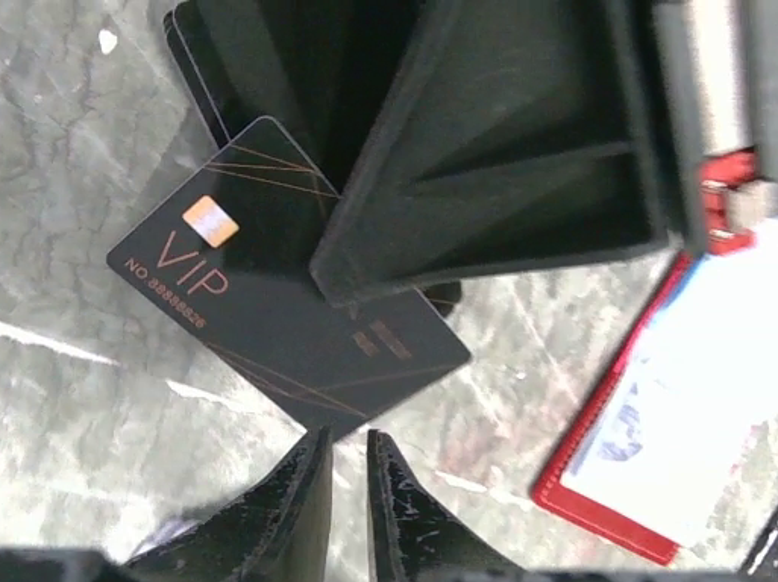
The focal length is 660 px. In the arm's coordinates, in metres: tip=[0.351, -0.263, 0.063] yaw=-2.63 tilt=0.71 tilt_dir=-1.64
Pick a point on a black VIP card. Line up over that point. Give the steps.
Black VIP card: pixel (214, 256)
Where the gripper would land: (295, 391)
Error right in the picture ≈ -0.021 m
Error up in the picture ≈ 0.039 m
Picture right, in the arm's axes = (cos(yaw), sin(yaw)) = (cos(-2.63), sin(-2.63)) = (-0.872, -0.490)
Picture up, in the arm's axes = (-sin(yaw), cos(yaw)) = (0.490, -0.872)
Move = error right · picture right + error up · picture up = -0.021 · (-0.872, -0.490) + 0.039 · (0.490, -0.872) = (0.037, -0.024) m
New position = tip + move = (0.351, -0.263) + (0.037, -0.024) = (0.388, -0.287) m
Distance to move = √(0.037² + (-0.024)²) = 0.044 m
Lined up before moving (within 0.02 m)? 0.044 ≥ 0.02, so no
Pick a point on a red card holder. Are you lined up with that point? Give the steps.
Red card holder: pixel (728, 302)
Where the gripper would land: (295, 391)
Error right in the picture ≈ 0.178 m
Error up in the picture ≈ 0.010 m
Picture right, in the arm's axes = (cos(yaw), sin(yaw)) = (cos(-2.63), sin(-2.63)) = (-0.872, -0.490)
Picture up, in the arm's axes = (-sin(yaw), cos(yaw)) = (0.490, -0.872)
Move = error right · picture right + error up · picture up = 0.178 · (-0.872, -0.490) + 0.010 · (0.490, -0.872) = (-0.150, -0.096) m
New position = tip + move = (0.351, -0.263) + (-0.150, -0.096) = (0.201, -0.359) m
Distance to move = √((-0.150)² + (-0.096)²) = 0.178 m
Lined up (within 0.02 m)? 0.178 ≥ 0.02, so no
